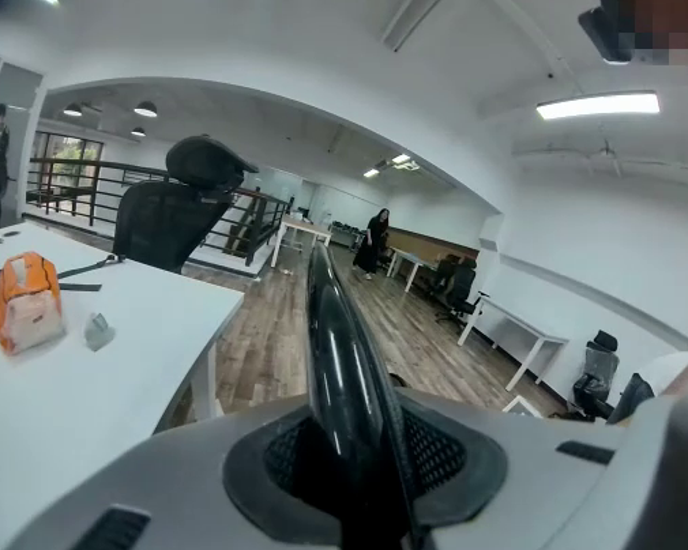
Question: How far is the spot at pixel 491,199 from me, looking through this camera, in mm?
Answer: 2778

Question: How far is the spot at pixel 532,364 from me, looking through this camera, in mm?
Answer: 2063

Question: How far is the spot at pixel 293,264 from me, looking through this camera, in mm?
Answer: 3581

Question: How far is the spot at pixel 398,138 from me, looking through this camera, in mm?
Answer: 2303

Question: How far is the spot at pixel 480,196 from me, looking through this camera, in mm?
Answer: 2761

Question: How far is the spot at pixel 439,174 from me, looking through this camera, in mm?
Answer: 2744

